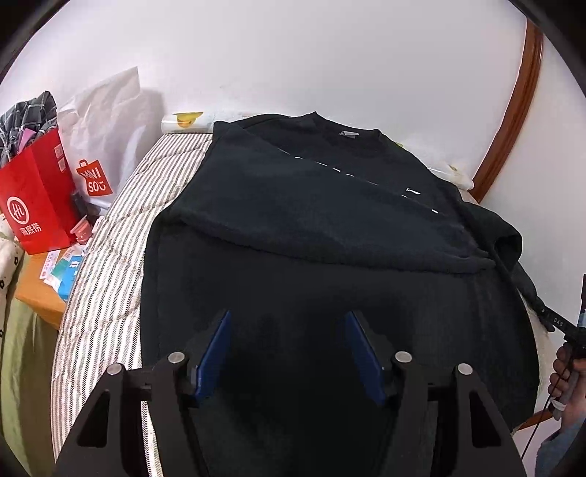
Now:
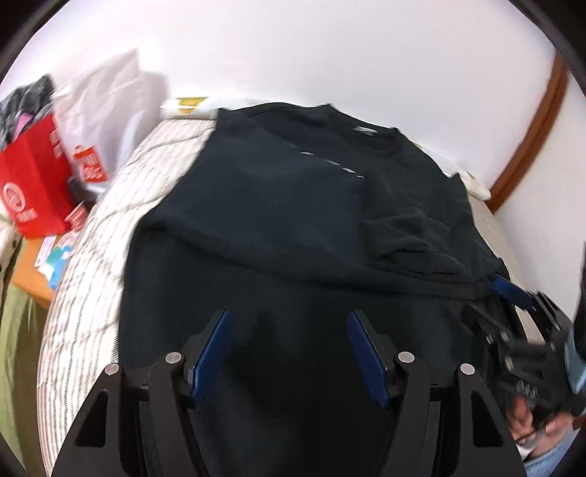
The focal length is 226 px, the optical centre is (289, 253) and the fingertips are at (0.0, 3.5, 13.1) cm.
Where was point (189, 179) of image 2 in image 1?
[198, 182]
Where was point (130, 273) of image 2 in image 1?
[151, 264]
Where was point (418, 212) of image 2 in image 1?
[407, 202]
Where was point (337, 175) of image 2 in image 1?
[329, 174]
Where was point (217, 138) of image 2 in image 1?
[219, 146]
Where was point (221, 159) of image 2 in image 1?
[225, 164]
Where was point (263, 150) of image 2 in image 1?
[261, 156]
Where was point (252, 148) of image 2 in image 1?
[250, 154]
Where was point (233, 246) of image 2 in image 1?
[246, 235]
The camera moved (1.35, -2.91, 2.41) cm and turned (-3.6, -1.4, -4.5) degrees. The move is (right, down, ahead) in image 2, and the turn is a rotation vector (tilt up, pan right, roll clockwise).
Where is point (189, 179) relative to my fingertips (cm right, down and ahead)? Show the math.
Same point in image 1: (198, 182)
Lens distortion: too large to triangulate
Depth ~ 22.1 cm
Right of the camera ~ -11.0 cm
Down from the camera ~ -8.2 cm
From the fingertips = (right, down, depth) - fingertips = (-11.0, -8.2, 22.1) - (0.0, 3.5, 13.1) = (-11.0, -11.7, 9.0) cm
If I closed now, would that point be between the fingertips? no
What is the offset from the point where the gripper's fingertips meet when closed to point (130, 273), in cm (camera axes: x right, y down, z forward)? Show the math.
Same point in image 1: (151, 264)
Lens distortion: too large to triangulate
Depth ~ 15.6 cm
Right of the camera ~ -13.4 cm
Down from the camera ~ 1.6 cm
From the fingertips = (right, down, depth) - fingertips = (-13.4, 1.6, 15.6) - (0.0, 3.5, 13.1) = (-13.4, -1.9, 2.5) cm
If I closed now, would that point be between the fingertips? no
